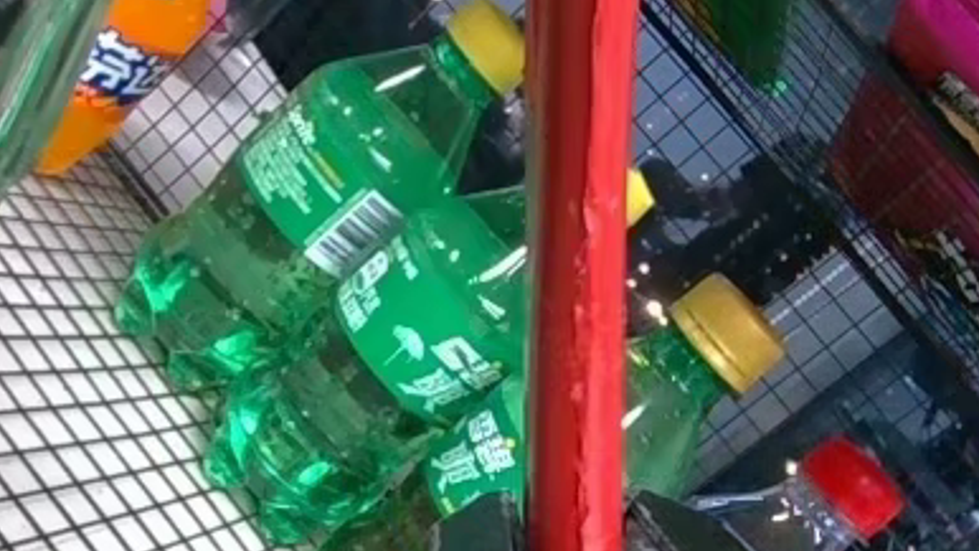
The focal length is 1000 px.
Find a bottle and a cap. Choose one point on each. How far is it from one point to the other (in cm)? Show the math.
Bottle: at (371, 138), depth ≈ 30.8 cm
Cap: at (726, 328), depth ≈ 26.8 cm
Gap in the image plane ≈ 11.7 cm
Depth gap = 30.8 - 26.8 = 4.0 cm
Straight-line distance = √(gap in the image plane² + depth gap²) = √(11.7² + 4.0²) = 12.4 cm
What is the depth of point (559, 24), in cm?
7.3
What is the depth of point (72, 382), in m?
0.296
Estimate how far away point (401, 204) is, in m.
0.314
